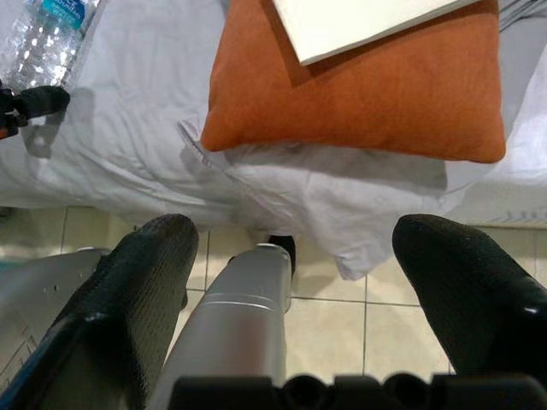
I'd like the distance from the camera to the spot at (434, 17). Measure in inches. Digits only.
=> 9.2
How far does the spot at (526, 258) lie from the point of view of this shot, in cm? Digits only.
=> 78.7
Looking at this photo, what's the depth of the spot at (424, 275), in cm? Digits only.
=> 8.9
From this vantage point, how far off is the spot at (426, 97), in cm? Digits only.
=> 24.3
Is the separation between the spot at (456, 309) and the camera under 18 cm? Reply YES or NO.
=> YES
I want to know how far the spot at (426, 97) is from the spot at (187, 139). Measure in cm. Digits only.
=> 21.8
